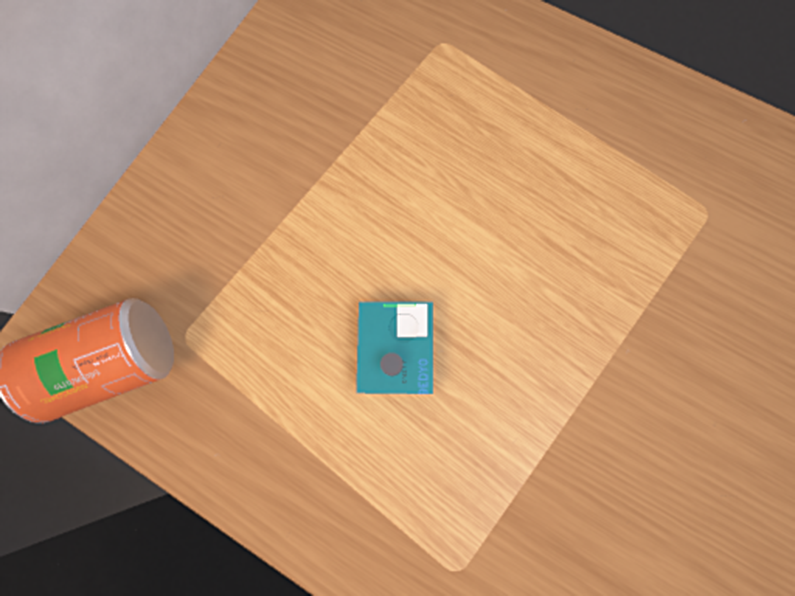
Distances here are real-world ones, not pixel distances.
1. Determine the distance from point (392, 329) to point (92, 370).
~9in
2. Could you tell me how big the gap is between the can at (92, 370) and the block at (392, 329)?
~6in
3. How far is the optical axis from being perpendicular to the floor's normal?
~77°
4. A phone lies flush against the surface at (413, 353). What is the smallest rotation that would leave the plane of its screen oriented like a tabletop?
~0°
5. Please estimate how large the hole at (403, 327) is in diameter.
~1in
